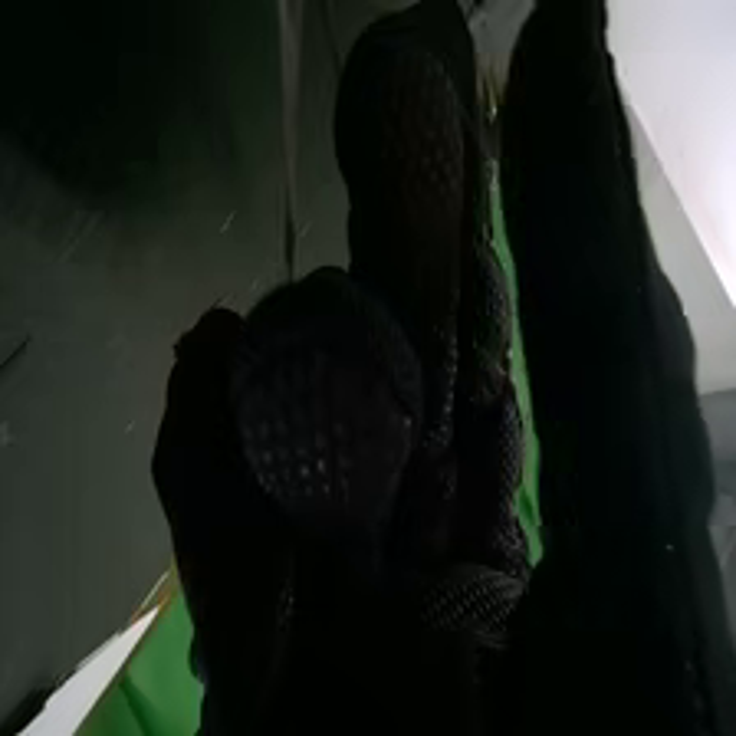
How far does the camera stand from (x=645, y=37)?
209.2 cm

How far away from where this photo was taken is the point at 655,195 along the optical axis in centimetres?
232.4

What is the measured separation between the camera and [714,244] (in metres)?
2.19

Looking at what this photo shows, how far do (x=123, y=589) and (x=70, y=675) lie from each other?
41 mm

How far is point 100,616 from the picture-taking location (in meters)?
0.22

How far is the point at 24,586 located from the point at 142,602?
14.8 cm

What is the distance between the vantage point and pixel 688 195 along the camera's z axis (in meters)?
2.19

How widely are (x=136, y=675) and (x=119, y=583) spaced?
48.20 inches

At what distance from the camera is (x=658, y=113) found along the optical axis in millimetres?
2165

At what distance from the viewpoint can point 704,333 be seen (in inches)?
91.17

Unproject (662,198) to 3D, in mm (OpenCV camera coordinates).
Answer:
(1819, -586, 2300)

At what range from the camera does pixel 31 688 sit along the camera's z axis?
193 millimetres

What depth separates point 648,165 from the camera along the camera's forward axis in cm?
229.8

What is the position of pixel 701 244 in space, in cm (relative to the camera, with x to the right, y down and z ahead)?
(198.9, -40.9, 221.7)

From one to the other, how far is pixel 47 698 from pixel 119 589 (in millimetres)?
48

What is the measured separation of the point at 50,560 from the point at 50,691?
106 millimetres

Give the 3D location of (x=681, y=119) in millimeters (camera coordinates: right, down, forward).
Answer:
(1765, -785, 2092)

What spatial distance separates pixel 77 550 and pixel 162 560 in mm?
106
